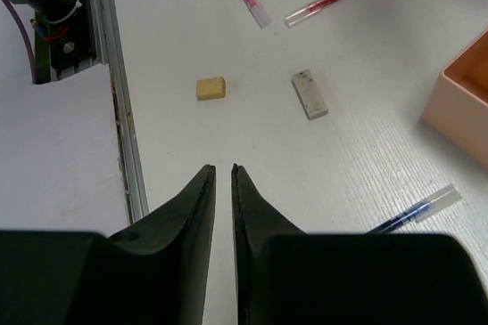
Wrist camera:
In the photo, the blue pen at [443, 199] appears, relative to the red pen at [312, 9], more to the right.
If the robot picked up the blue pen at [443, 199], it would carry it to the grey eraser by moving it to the left in the frame.
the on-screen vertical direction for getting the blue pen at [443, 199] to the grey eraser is up
